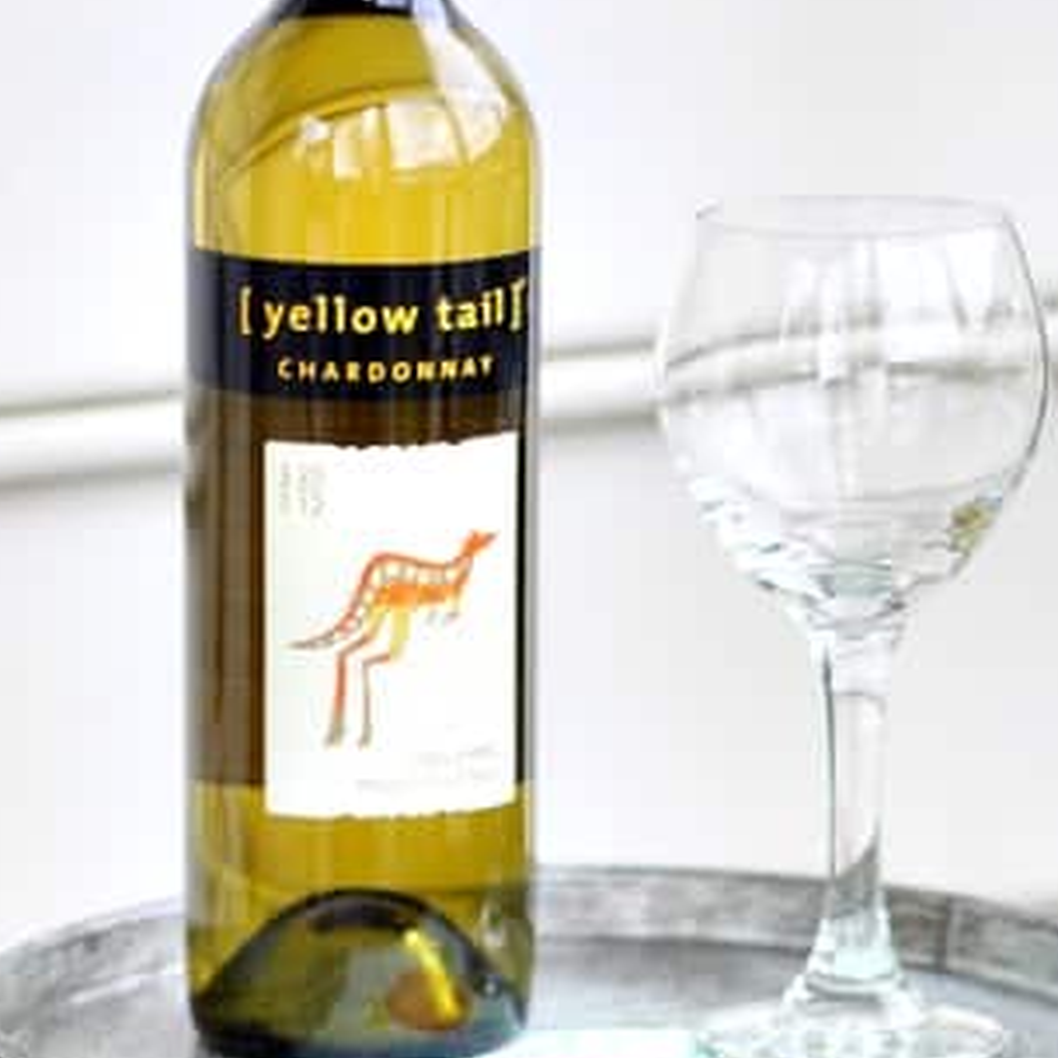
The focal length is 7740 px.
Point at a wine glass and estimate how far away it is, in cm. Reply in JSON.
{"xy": [850, 523], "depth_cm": 162.7}
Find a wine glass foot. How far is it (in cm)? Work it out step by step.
Position in the image: (854, 1038)
Opposite edges: (697, 1035), (1011, 1042)
Span in the image = √((1011 − 697)² + (1042 − 1035)²) = 314 px
Physical span ≈ 6.6 cm
Distance = focal length × physical span ÷ span in the image = 7740 × 6.6 ÷ 314 = 162.7 cm
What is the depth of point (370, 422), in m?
1.584
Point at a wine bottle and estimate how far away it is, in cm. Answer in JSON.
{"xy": [363, 426], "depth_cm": 158.4}
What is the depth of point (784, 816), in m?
2.034
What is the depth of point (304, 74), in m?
1.592
